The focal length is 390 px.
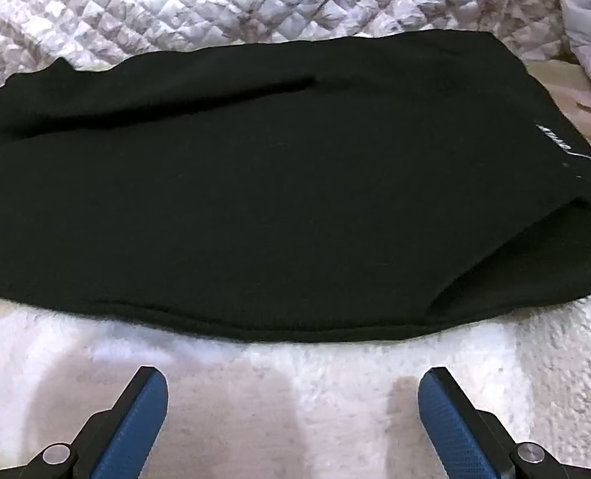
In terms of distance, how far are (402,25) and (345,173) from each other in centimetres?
31.1

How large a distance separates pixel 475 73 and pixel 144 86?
0.893ft

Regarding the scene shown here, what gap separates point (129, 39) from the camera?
1.387ft

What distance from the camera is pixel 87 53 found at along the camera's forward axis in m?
0.436

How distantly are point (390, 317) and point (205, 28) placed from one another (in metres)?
0.420

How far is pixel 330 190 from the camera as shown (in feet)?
0.604

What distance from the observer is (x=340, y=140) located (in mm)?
216

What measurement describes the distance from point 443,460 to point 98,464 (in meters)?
0.082

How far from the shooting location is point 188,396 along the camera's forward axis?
12.4cm

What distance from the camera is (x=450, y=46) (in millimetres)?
311

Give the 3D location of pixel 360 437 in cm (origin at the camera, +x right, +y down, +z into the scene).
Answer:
(2.0, 6.1, 11.0)

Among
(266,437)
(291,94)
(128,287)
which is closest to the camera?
(266,437)

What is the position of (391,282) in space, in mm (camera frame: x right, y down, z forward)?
(34, 15, 136)

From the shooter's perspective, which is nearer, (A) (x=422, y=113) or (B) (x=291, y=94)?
(A) (x=422, y=113)

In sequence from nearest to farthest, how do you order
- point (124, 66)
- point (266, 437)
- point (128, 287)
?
point (266, 437) < point (128, 287) < point (124, 66)

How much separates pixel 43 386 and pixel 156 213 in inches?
3.85

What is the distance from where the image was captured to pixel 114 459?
0.223 feet

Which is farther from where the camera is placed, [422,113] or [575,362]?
[422,113]

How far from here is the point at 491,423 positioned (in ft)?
0.253

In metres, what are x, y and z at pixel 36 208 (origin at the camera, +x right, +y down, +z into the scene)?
(-0.160, -0.023, 0.205)

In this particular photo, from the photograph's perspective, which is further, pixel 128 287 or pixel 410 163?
pixel 410 163

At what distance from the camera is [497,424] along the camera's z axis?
0.077 m

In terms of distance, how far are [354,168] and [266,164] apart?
4.6cm
